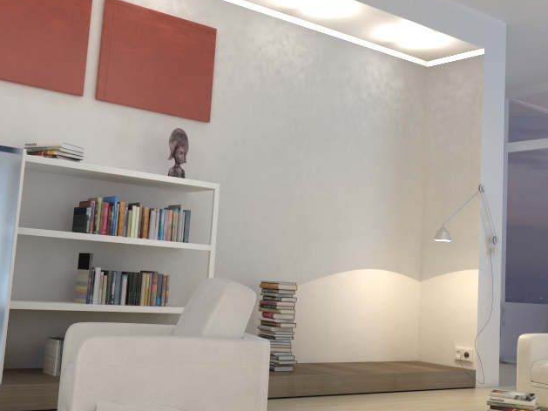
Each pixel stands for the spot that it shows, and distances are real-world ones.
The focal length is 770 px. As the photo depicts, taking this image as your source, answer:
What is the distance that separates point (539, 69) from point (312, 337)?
4642mm

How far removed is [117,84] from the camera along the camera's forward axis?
18.9ft

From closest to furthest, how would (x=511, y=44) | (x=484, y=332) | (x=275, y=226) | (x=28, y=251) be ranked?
(x=28, y=251) < (x=275, y=226) < (x=484, y=332) < (x=511, y=44)

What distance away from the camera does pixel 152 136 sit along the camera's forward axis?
5.99m

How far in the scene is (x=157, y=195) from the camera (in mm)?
6001

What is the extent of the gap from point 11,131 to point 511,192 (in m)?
10.1

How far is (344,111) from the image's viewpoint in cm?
729

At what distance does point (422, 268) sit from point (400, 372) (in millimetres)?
1511

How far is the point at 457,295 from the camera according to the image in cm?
745

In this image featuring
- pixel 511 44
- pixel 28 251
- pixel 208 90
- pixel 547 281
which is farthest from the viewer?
pixel 547 281

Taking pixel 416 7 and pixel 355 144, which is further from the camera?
pixel 355 144

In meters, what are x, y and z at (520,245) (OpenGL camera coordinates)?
(4.24, -0.68, -13.35)

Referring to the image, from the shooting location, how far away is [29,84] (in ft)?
17.6

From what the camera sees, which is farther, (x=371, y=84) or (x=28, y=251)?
(x=371, y=84)

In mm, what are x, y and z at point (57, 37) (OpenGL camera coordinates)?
(-1553, 1205, -5495)

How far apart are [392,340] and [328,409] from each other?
2.27 meters

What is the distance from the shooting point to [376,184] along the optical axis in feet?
24.6

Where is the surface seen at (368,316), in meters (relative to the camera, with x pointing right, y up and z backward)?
(0.89, -1.05, -7.37)

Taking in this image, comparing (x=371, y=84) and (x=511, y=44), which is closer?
(x=371, y=84)

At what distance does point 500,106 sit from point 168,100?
346cm

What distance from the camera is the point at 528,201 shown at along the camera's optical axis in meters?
13.4

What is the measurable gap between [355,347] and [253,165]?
6.61 feet

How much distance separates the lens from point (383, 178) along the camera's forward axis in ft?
24.9
